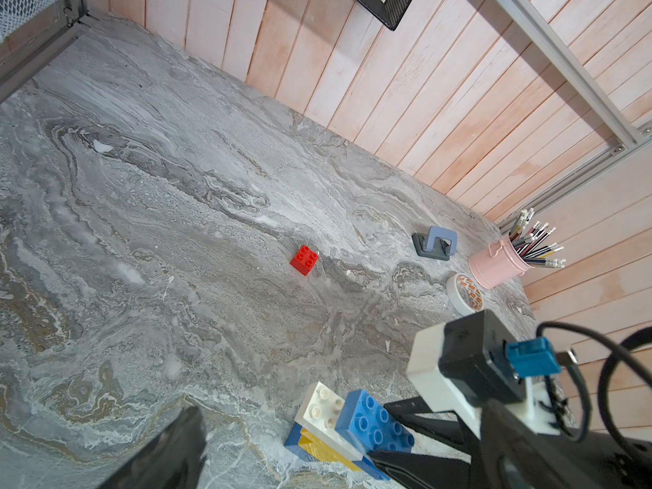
Measured from the fingertips, the red square studded brick near (x=304, y=259) is 13.5 inches away.
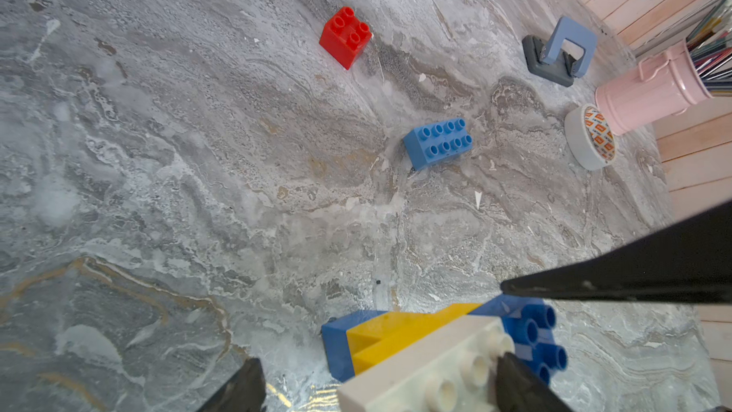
Measured from the fingertips, the light blue brick near (x=438, y=143) is 7.6 inches away.
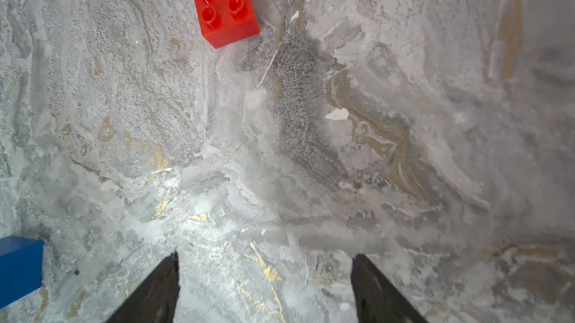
Measured from the fingertips, the small red four-stud plastic brick near (x=225, y=5) is 5.1 inches away.
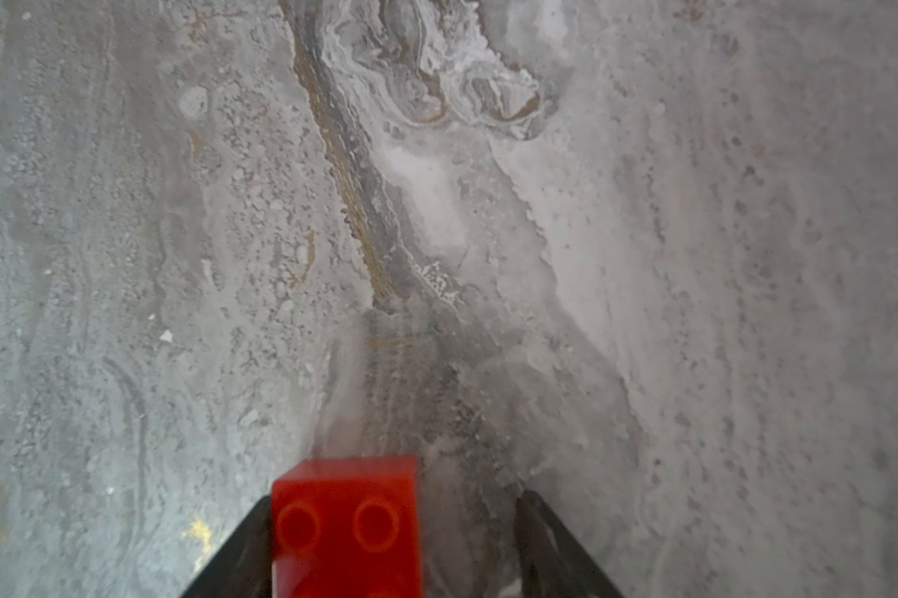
Measured from the fingertips, the red square lego brick near (x=348, y=555) is 0.8 inches away.
